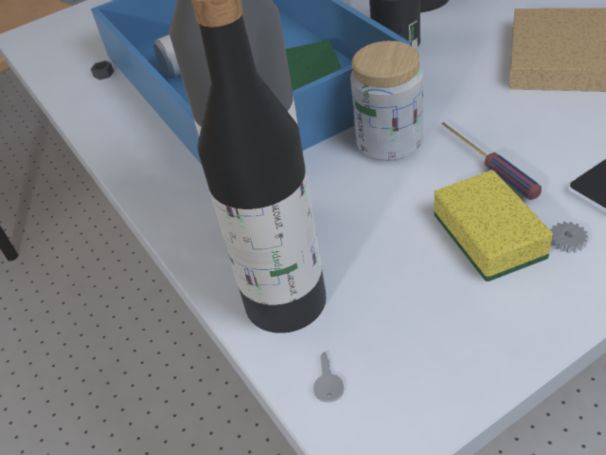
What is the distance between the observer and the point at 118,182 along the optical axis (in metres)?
0.794

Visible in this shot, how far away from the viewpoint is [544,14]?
2.881 ft

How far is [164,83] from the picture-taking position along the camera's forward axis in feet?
2.597

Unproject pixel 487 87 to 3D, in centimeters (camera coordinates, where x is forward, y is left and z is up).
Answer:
(83.3, -22.2, 16.8)

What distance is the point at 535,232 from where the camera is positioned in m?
0.610

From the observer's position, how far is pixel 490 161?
0.714 meters

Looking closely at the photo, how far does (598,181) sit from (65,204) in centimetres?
144.8

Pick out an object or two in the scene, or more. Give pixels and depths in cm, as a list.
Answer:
- screwdriver [506, 171]: 69.8 cm
- jar [387, 100]: 69.7 cm

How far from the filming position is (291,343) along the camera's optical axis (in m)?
0.601

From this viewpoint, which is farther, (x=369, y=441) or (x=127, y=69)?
(x=127, y=69)

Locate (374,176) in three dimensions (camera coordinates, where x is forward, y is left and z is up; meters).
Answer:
(0.743, -0.077, 0.054)

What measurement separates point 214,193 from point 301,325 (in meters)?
0.159

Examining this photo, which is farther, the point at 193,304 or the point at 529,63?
the point at 529,63

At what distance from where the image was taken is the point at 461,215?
0.637 meters

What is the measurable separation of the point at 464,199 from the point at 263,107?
259 mm

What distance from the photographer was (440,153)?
29.81 inches

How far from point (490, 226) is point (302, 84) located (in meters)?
0.308

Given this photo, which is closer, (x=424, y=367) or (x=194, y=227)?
(x=424, y=367)
